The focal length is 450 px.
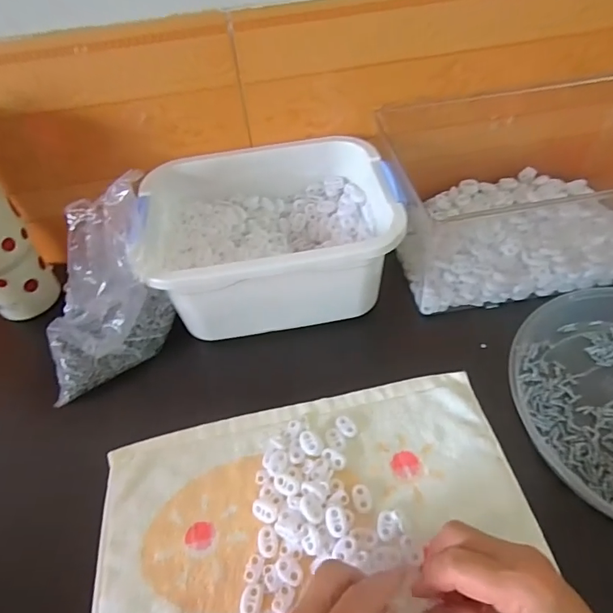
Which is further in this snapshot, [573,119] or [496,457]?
[573,119]

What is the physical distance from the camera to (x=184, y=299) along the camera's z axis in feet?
1.380

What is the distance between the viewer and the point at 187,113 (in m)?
0.479

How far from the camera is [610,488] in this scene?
0.356m

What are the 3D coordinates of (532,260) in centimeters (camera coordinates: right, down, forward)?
(24.6, -5.0, 49.0)

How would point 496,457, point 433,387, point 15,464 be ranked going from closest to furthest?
1. point 496,457
2. point 433,387
3. point 15,464

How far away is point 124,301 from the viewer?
41.4 centimetres

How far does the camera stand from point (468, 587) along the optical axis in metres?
0.258

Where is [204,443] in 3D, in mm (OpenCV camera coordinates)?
(-93, 125, 410)

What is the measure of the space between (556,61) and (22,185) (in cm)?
62.5

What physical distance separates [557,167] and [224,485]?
0.579 metres

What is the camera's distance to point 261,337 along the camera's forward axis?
49.0 centimetres

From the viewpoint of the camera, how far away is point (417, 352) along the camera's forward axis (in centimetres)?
51.7

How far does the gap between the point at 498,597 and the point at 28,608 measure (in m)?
0.561

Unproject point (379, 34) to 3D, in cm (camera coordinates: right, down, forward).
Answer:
(7.3, -27.2, 44.9)

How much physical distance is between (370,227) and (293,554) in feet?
1.012

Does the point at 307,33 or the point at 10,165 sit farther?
the point at 10,165

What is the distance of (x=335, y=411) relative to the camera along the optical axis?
41.9 centimetres

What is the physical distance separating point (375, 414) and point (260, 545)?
0.480 feet

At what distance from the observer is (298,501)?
35.4 centimetres

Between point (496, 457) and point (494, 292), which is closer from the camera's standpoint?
point (496, 457)

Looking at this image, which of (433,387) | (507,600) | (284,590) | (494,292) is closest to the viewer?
(507,600)

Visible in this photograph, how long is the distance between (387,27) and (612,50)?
27.6cm
